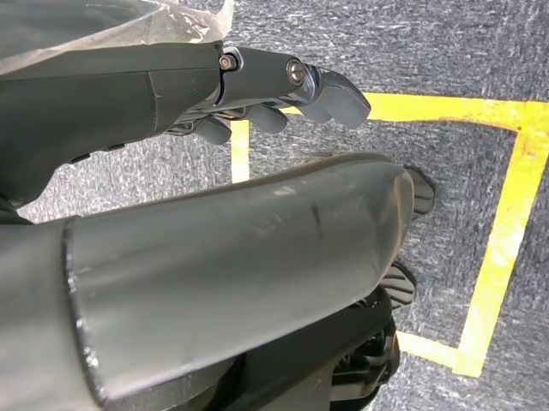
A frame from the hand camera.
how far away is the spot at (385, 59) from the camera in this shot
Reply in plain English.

The distance from the camera to the spot at (385, 59) is 56.2 centimetres.

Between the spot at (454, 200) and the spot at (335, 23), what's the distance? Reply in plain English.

The spot at (454, 200) and the spot at (335, 23) sit about 32.9 centimetres from each other.

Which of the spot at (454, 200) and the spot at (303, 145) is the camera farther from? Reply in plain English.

Between the spot at (454, 200) and the spot at (303, 145), the more distant from the lens is the spot at (303, 145).

